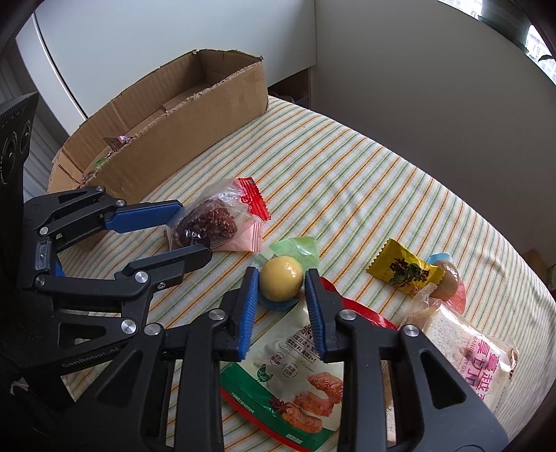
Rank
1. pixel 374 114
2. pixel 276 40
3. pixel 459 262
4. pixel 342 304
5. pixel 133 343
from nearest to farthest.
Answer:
pixel 133 343, pixel 342 304, pixel 459 262, pixel 276 40, pixel 374 114

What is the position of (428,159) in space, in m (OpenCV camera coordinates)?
(0.452, -0.183, 0.510)

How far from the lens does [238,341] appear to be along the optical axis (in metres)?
0.068

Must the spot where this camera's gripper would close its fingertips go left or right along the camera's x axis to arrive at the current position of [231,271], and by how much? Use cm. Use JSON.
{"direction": "left", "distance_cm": 3.3}

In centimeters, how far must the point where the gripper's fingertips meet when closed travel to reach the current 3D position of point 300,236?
3.3

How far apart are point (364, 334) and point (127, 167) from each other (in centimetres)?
18.9

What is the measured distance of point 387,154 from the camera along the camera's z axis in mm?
170

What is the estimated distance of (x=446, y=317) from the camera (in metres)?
0.079

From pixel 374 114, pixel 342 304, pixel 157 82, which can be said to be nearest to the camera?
pixel 342 304

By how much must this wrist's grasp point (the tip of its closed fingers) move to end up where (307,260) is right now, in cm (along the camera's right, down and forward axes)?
(1.6, -1.1, 0.0)

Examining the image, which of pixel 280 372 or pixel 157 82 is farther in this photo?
pixel 157 82

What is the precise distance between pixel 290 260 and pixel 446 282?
0.342ft

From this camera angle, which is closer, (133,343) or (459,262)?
(133,343)

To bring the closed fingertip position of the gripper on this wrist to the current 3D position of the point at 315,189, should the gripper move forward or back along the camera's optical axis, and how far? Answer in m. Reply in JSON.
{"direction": "forward", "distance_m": 0.032}

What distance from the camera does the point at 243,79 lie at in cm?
15.8

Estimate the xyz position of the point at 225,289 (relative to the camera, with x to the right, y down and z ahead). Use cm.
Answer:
(-3.6, 4.6, 13.4)

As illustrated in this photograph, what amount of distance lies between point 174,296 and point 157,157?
0.114 m

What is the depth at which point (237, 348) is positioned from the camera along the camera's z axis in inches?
2.56

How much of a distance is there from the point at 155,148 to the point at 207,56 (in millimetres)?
187

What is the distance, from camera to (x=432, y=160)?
1.641 ft

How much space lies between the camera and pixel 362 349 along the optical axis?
5.8cm

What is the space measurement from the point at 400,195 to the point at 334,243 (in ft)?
0.231

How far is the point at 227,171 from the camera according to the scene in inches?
7.05

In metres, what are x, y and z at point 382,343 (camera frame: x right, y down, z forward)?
(0.039, 0.046, 0.064)

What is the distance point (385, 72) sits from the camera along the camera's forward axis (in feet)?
1.368

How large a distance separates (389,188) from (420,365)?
137 millimetres

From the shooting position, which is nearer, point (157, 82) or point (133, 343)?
point (133, 343)
